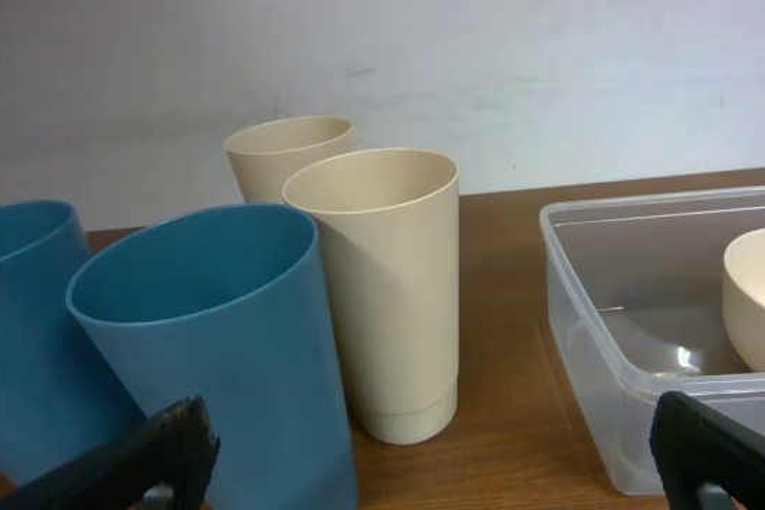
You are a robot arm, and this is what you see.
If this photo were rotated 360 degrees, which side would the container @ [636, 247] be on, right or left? right
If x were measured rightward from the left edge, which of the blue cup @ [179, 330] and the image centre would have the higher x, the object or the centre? the centre
